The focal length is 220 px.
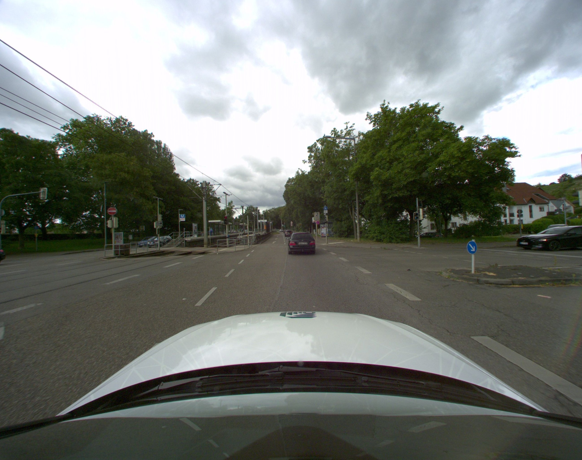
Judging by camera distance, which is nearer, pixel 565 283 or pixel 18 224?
pixel 565 283

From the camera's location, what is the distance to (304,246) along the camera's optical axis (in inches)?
516

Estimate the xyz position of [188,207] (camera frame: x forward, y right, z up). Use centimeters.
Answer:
(5252, -2440, 524)

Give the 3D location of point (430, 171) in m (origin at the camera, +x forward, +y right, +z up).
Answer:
(15.76, 10.24, 4.21)

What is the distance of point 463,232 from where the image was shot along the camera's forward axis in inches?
865

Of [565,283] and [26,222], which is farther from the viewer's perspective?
[26,222]

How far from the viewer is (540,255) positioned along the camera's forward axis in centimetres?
1078

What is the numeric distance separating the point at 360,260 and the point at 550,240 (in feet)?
40.8

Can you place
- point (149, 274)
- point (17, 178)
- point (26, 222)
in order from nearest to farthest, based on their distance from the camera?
1. point (149, 274)
2. point (17, 178)
3. point (26, 222)

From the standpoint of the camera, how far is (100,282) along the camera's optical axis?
6810mm

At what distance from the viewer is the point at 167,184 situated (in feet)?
157

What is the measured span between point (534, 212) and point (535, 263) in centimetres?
5656

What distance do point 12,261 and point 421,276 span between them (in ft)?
86.7

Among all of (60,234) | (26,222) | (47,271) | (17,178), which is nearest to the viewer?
(47,271)

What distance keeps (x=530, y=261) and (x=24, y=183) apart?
46657mm

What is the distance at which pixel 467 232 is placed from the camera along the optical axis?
22760 millimetres

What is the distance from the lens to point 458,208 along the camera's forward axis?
21.7m

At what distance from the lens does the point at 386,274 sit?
7216mm

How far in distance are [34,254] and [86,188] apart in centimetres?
1454

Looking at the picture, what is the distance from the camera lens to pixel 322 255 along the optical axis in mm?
13061

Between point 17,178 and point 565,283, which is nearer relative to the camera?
point 565,283

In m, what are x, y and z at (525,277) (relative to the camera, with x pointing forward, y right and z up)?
(5.88, 6.45, -1.28)

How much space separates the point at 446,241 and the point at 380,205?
22.5 feet
